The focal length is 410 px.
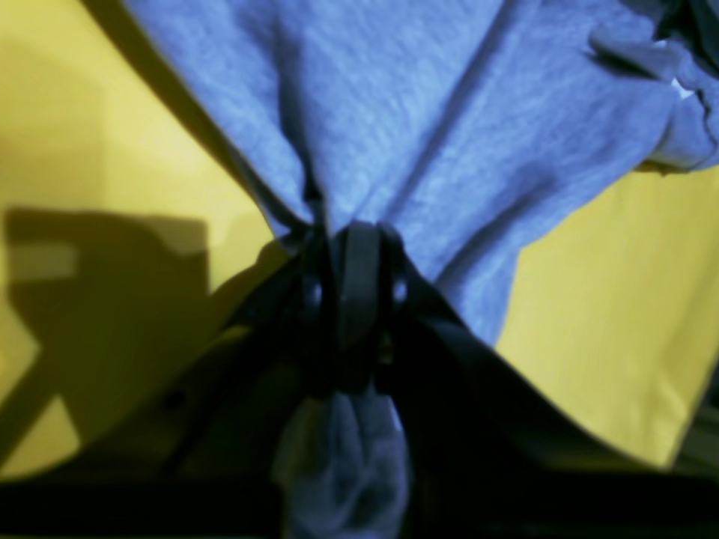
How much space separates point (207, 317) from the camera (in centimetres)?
9.9

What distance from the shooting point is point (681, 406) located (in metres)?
0.233

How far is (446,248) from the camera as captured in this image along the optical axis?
0.128m

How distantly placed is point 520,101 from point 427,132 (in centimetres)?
4.1

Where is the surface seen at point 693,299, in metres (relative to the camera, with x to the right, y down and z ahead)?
(0.182, 0.016, 0.228)

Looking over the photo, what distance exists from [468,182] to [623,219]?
105mm

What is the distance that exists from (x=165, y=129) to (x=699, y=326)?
28.4 centimetres

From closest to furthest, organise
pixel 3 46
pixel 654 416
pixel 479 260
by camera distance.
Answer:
pixel 3 46
pixel 479 260
pixel 654 416

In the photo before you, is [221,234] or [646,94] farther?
[646,94]

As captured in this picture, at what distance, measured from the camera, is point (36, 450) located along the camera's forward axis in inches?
3.38

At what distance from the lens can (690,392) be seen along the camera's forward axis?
0.237m

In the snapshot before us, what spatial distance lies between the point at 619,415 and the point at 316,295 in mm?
187

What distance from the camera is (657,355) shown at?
215mm

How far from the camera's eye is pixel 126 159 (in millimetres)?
88

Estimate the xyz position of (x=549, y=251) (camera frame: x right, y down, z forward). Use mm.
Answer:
(76, -7, 166)

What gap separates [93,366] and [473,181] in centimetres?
11.5

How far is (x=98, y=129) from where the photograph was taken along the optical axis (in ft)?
0.277

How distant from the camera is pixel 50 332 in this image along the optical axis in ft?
0.278

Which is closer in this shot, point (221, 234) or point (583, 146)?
point (221, 234)

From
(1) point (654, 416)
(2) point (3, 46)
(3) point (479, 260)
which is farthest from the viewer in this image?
(1) point (654, 416)

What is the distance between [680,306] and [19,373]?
28.1 centimetres

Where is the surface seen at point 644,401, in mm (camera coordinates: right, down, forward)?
(146, 68, 213)
